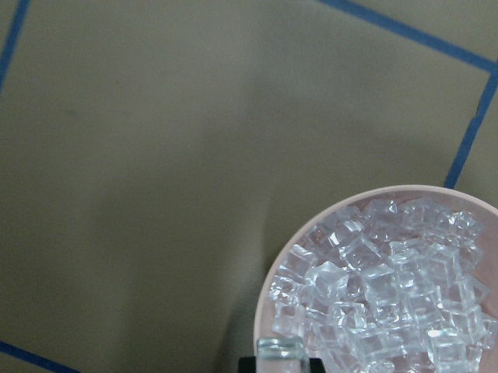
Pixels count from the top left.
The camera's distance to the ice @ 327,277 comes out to 271 mm.
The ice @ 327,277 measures 32 mm across.
